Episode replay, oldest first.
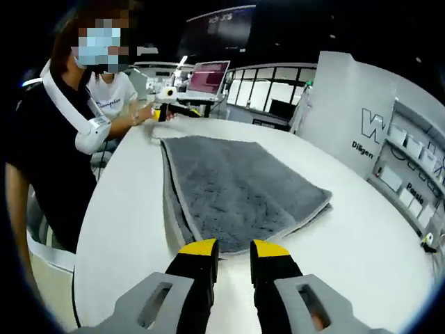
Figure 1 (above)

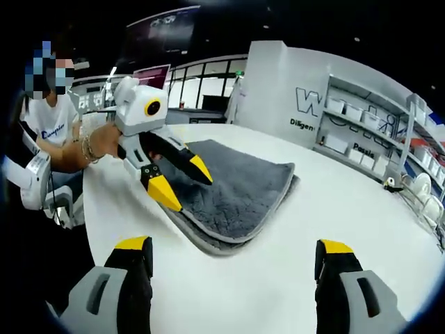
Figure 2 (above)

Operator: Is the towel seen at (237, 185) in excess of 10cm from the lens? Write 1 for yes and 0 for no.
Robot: 1
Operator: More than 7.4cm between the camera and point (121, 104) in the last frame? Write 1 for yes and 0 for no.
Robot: 1
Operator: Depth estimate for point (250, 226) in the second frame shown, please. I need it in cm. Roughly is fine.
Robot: 18cm
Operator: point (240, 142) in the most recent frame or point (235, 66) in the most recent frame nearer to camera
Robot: Point (240, 142) in the most recent frame
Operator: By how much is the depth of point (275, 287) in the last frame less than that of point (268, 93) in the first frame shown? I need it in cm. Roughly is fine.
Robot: 389cm
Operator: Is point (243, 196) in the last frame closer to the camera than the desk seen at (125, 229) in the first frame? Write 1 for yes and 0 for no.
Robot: 0
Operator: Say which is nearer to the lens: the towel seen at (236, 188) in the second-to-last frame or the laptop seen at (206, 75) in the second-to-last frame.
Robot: The towel
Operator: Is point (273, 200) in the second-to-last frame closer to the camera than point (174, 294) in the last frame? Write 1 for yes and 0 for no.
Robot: 0
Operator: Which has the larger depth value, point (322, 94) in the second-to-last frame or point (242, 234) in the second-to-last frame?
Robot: Point (322, 94) in the second-to-last frame
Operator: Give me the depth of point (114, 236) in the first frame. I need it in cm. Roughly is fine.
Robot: 12cm
